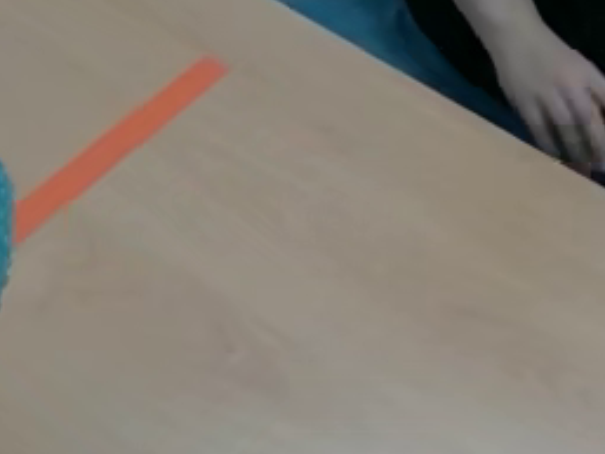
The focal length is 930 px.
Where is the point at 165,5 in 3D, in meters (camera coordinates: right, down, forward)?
(-0.095, -0.157, 0.665)

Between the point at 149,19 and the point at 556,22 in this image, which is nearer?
the point at 149,19

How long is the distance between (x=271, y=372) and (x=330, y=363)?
0.033 metres

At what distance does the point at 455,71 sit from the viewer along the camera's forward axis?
941 mm

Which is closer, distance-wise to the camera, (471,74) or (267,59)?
(267,59)

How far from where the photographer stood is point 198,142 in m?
0.587

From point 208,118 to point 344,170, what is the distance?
0.093m

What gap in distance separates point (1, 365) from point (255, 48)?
29.8 centimetres

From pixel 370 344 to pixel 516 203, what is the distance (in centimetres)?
17.5

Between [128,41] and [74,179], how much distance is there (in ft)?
0.431

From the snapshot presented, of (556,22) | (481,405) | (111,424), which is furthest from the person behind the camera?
(556,22)

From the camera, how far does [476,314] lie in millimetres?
555

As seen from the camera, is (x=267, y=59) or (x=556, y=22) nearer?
(x=267, y=59)

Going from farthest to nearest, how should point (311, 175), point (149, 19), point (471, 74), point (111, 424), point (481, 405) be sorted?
point (471, 74) → point (149, 19) → point (311, 175) → point (481, 405) → point (111, 424)

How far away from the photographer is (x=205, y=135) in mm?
592

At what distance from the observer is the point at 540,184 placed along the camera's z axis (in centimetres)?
65.1

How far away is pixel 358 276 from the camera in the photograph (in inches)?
21.71

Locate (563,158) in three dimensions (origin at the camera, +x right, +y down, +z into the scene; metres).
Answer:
(0.224, -0.058, 0.772)

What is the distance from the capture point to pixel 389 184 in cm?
60.9

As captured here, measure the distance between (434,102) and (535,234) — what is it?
13.1 cm

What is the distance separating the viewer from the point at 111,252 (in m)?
0.517

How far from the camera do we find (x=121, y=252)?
51.9cm

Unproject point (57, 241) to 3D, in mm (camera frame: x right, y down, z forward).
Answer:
(-126, 6, 513)
